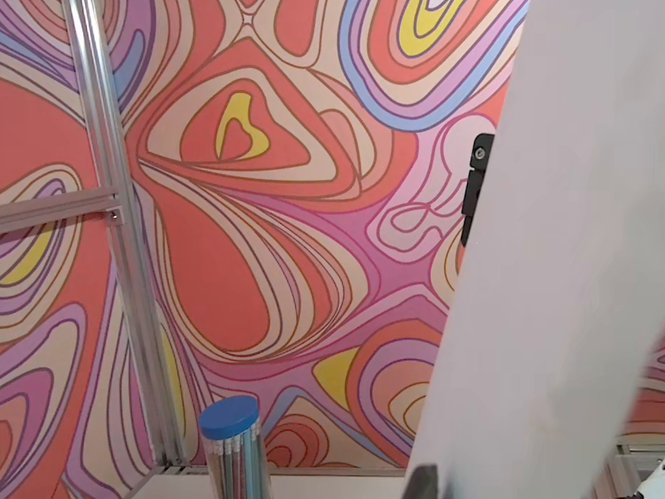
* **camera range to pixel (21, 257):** 79 centimetres
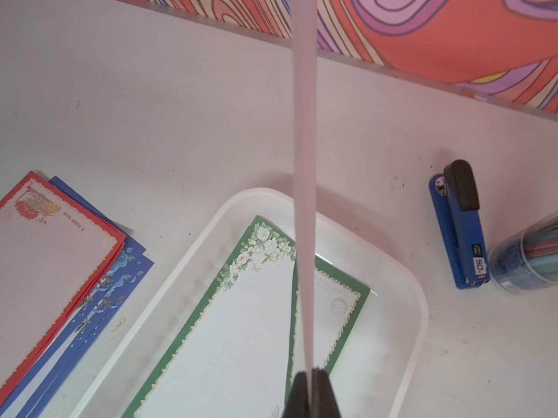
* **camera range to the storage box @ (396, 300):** 34 centimetres
